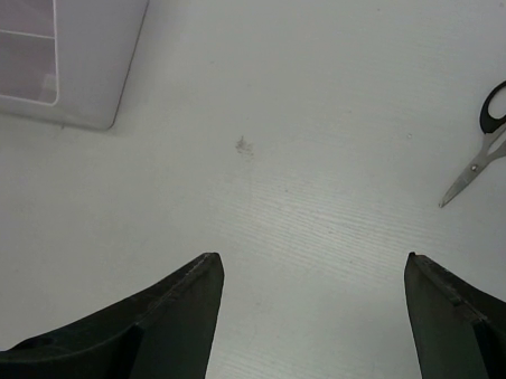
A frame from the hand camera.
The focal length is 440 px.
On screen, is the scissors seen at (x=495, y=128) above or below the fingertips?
Above.
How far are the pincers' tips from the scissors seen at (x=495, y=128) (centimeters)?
Approximately 24.9 cm.
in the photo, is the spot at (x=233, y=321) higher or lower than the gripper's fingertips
Lower.
